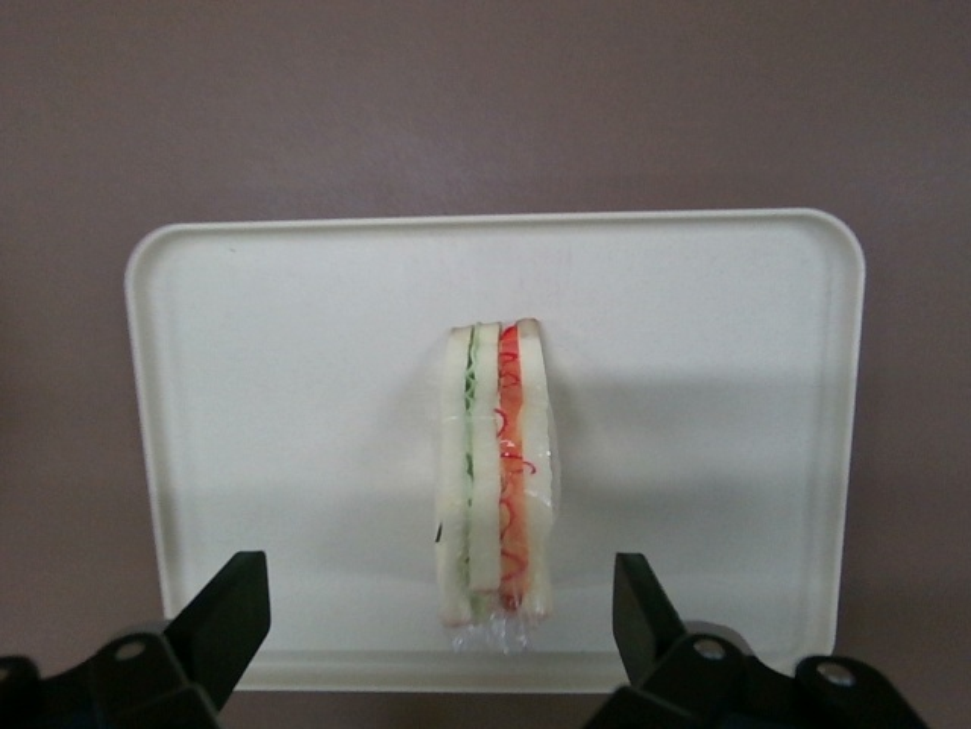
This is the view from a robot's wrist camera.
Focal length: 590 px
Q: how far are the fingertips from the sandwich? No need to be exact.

8 centimetres

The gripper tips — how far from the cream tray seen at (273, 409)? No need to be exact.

20 centimetres

